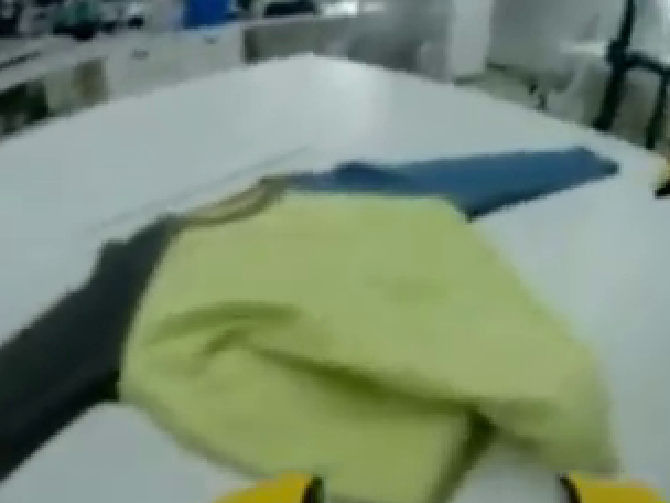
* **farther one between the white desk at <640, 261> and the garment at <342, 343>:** the white desk
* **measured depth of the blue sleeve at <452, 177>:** 512 mm
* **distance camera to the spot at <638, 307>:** 318 mm
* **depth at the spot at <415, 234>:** 393 mm
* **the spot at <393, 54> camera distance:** 3318 mm
